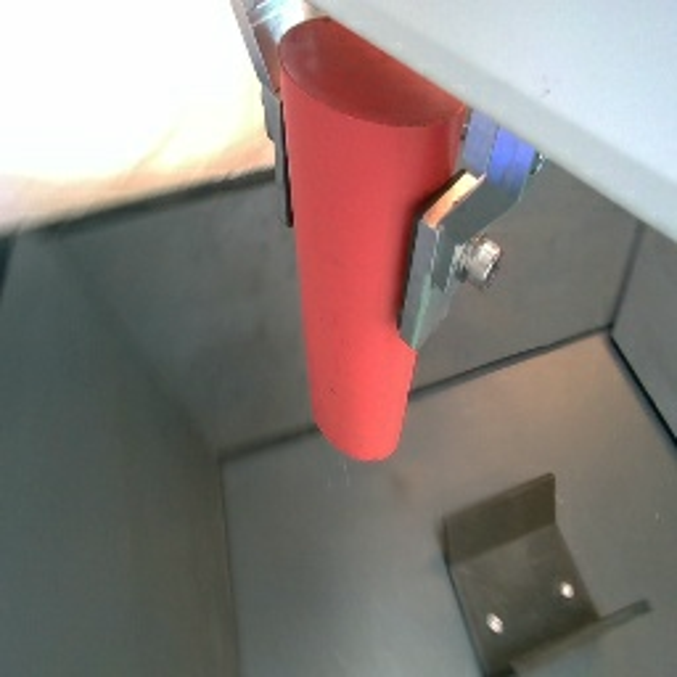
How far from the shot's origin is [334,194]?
0.120 metres

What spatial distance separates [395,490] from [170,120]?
0.380 meters

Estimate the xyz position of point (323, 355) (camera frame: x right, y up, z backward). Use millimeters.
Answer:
(-3, -5, -174)

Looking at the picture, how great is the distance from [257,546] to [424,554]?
0.545 ft

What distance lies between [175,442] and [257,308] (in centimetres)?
13.0

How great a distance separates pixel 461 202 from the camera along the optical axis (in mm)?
104

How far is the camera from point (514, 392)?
0.494 metres

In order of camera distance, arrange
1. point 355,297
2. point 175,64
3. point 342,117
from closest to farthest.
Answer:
1. point 342,117
2. point 355,297
3. point 175,64

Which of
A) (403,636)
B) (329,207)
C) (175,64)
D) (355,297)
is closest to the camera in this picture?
(329,207)

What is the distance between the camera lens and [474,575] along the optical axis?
1.297 ft

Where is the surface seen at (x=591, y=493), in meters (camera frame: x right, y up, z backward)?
(0.279, -0.122, -0.440)

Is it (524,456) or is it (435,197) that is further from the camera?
(524,456)

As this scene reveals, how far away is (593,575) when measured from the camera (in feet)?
1.321

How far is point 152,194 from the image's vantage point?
16.64 inches

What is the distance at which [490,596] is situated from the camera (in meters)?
0.386

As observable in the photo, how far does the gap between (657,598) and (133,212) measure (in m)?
0.582

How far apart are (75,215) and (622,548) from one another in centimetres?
59.9

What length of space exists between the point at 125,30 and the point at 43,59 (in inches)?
2.93

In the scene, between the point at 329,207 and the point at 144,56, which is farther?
the point at 144,56

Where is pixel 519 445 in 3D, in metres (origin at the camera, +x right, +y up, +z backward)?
(0.213, -0.088, -0.463)

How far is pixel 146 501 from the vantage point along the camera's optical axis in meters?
0.358

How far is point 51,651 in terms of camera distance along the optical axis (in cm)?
26.3

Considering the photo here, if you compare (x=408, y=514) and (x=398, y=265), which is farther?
(x=408, y=514)
